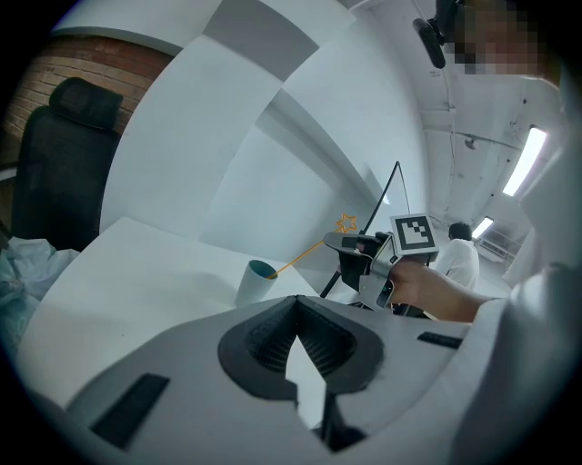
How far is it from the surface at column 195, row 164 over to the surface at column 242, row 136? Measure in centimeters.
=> 18.9 cm
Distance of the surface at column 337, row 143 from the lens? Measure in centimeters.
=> 66.1 cm
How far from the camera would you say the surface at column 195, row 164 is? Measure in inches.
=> 14.9 in
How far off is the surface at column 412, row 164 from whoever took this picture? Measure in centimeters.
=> 131.5 cm
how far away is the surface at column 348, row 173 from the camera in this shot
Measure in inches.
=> 36.0 in
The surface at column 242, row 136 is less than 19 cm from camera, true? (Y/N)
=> N
